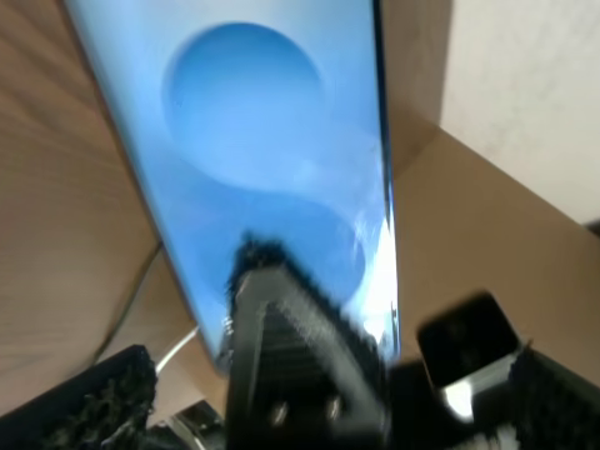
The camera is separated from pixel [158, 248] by 14.7 in.
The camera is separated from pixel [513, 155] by 29.2 in.
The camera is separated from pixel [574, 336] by 29.5 in.
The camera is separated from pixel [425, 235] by 34.3 in.
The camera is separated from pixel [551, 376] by 2.9 in.
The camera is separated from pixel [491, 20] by 18.4 in.
